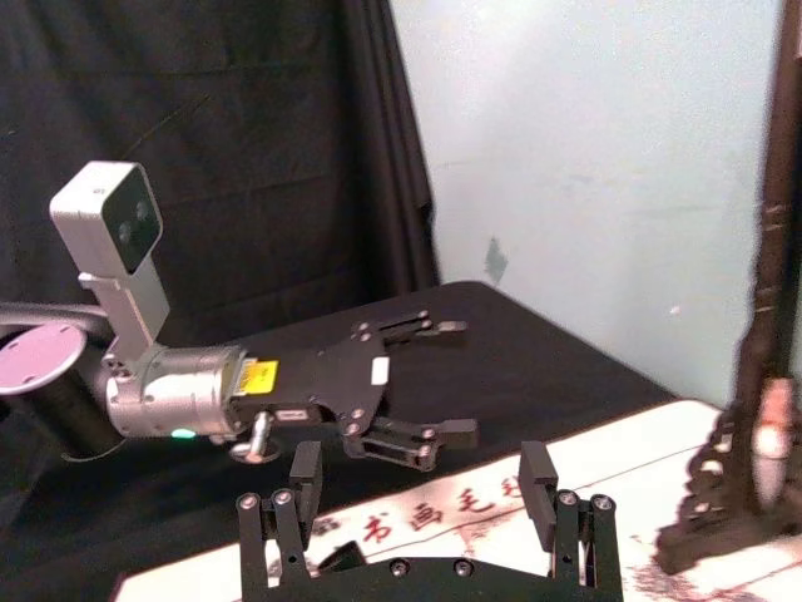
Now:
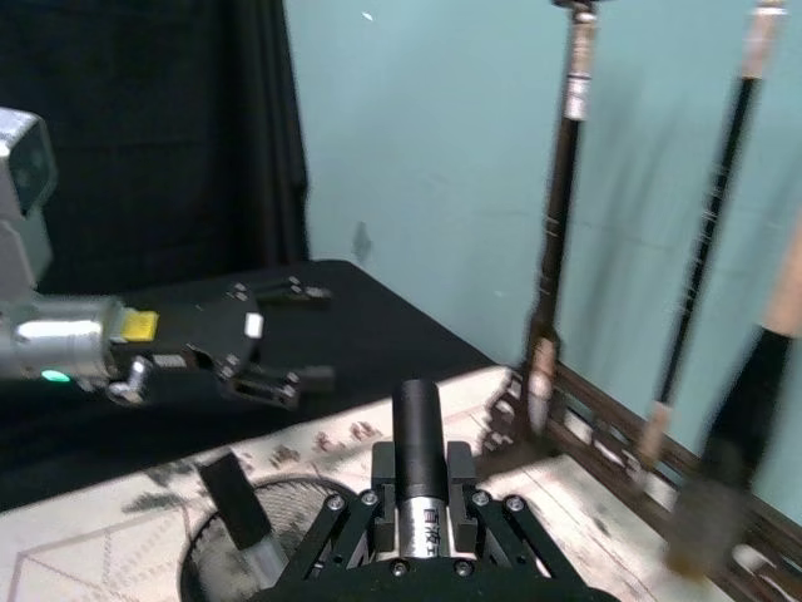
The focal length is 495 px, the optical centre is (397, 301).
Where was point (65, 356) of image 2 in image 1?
[190, 414]
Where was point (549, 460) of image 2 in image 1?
[786, 541]
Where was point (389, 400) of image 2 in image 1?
[544, 449]
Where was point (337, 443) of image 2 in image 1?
[487, 502]
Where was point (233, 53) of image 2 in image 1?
[350, 84]
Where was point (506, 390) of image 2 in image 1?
[714, 446]
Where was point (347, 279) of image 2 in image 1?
[484, 302]
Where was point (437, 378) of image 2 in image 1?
[602, 418]
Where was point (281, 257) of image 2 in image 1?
[411, 283]
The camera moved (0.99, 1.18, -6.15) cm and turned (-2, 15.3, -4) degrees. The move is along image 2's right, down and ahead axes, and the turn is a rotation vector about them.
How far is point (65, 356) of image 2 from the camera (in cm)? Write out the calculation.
Match in image 1: (190, 414)
Lens distortion: small
Without the rotation = (190, 414) rotated by (2, -15.3, 4) degrees = (4, 391)
Shift in x = 4 − 65 = -61 px
Pixels from centre = 4 − 397 = -393 px
Depth = (focal length × move right − pixels from centre × move ahead) / shift = (495 × 0.99 − (-393) × (-6.15)) / (-61) = (490.05 − 2416.95) / (-61) = -1926.9 / (-61) = 31.6 cm
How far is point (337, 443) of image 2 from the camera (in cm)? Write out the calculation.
Match in image 1: (487, 502)
Lens distortion: small
Without the rotation = (487, 502) rotated by (2, -15.3, 4) degrees = (340, 482)
Shift in y = 482 − 443 = 39 px
Pixels from centre = 482 − 301 = 181 px
Depth = (focal length × move down − pixels from centre × move ahead) / shift = (495 × 1.18 − 181 × (-6.15)) / 39 = (584.1 − (-1113.15)) / 39 = 1697.25 / 39 = 43.5 cm
